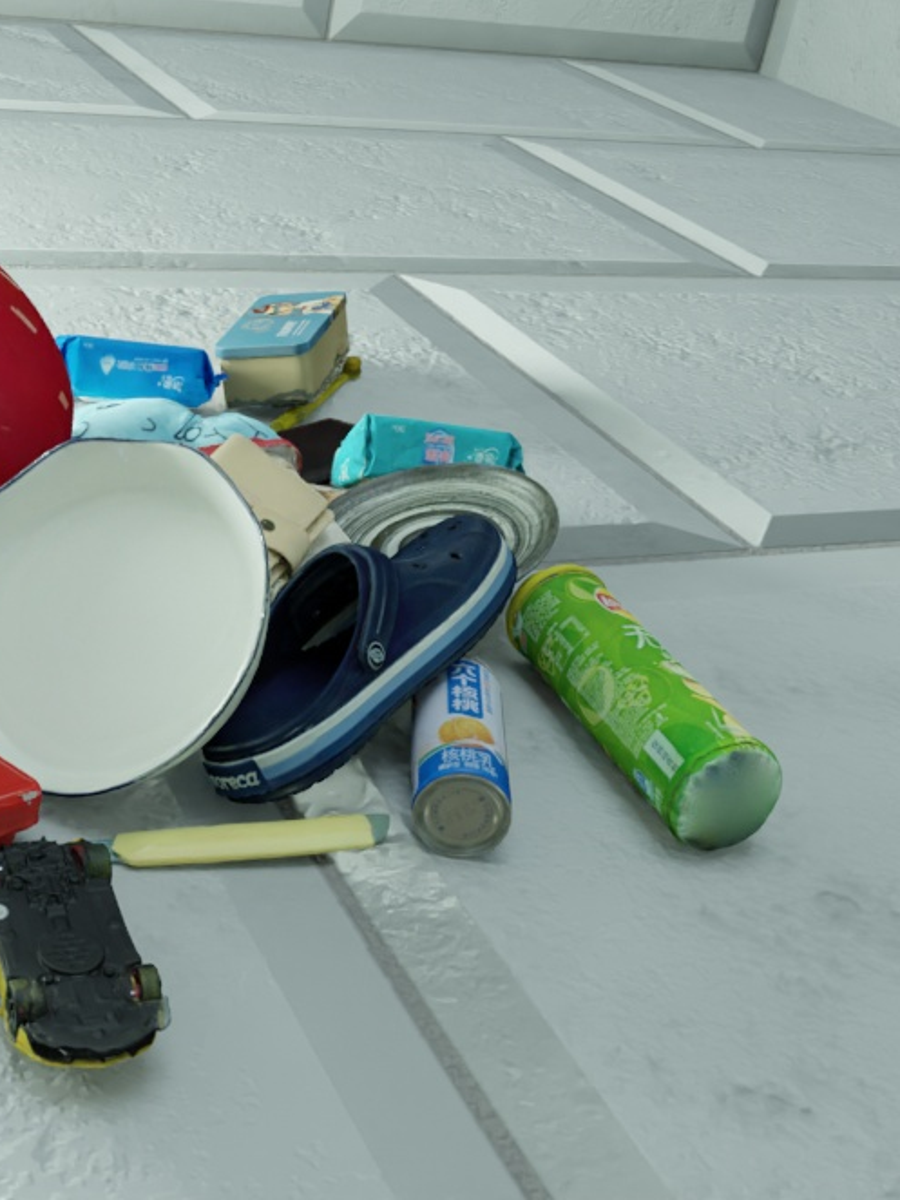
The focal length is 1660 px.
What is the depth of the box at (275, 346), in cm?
144.5
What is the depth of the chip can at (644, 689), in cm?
99.0
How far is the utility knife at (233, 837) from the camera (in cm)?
86.2
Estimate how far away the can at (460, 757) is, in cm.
93.2
